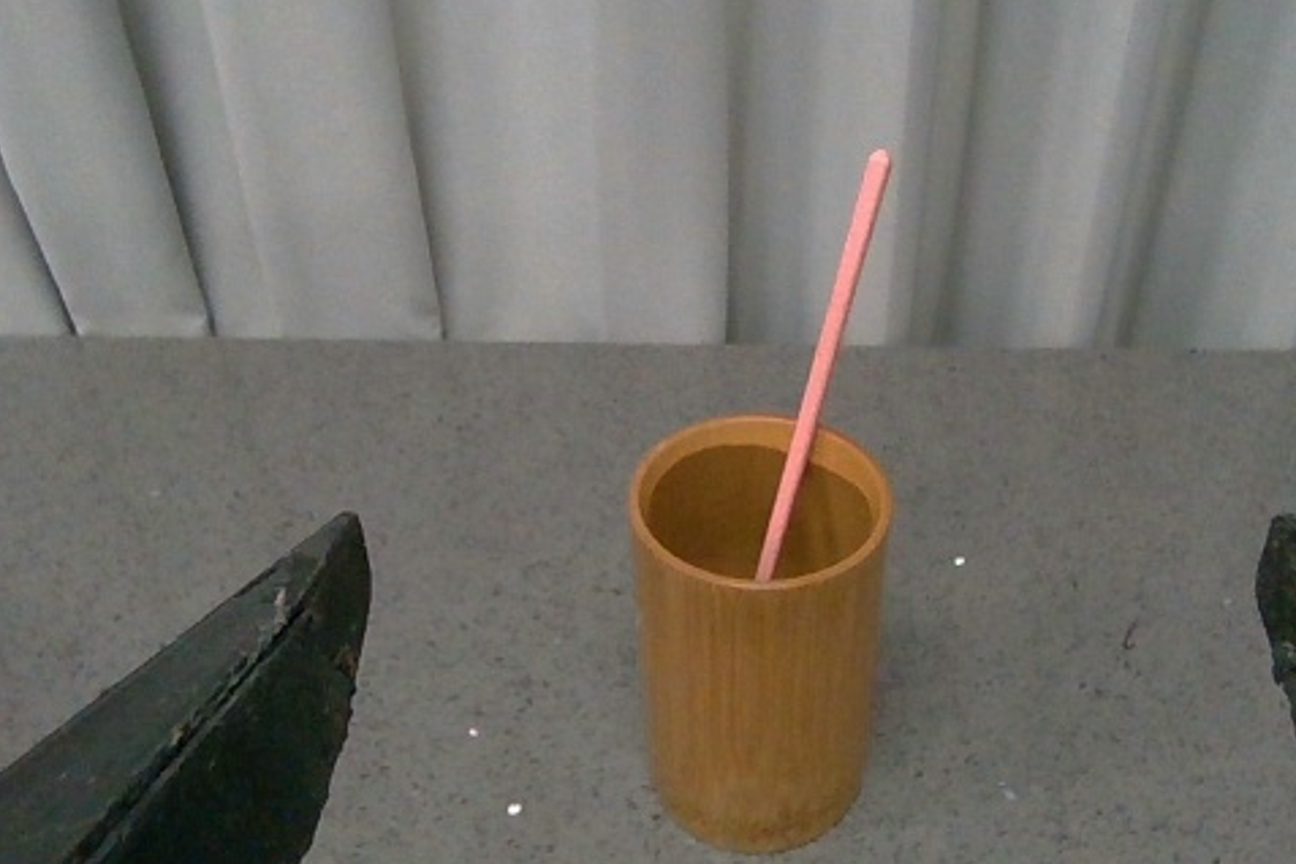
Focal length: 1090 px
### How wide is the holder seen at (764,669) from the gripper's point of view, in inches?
roughly 2.9 in

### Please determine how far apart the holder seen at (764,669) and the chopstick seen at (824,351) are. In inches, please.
roughly 4.0 in

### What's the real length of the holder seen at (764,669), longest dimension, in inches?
roughly 5.9 in

